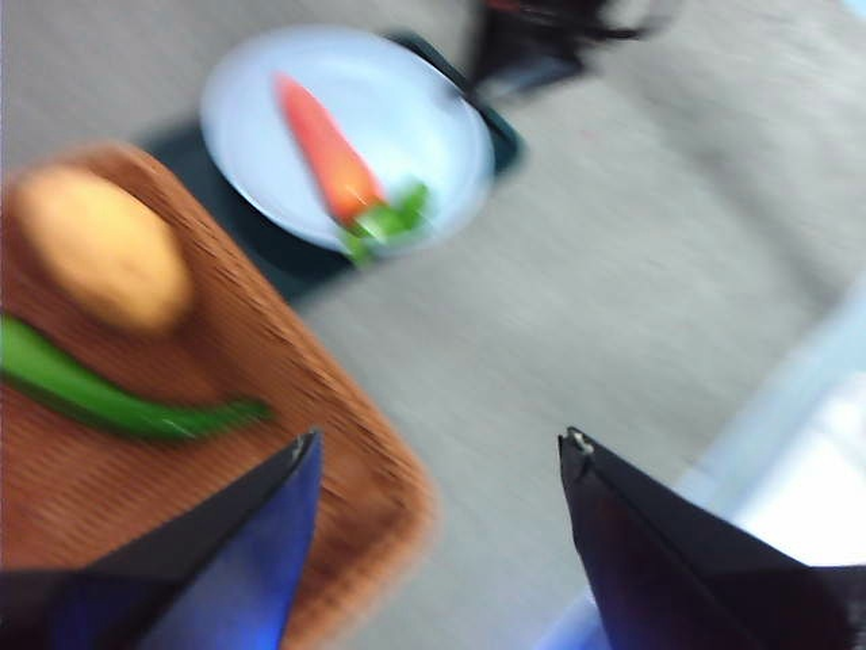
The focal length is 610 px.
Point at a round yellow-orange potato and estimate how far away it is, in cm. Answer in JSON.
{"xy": [100, 243], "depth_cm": 33.4}
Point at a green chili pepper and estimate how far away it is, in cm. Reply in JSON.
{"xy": [37, 366], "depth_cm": 33.3}
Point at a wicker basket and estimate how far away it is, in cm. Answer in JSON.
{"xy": [85, 488], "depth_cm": 33.8}
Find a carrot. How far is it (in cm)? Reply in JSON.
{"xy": [349, 188], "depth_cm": 44.4}
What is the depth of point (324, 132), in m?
0.471
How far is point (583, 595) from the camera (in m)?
0.081
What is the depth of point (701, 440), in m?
0.438
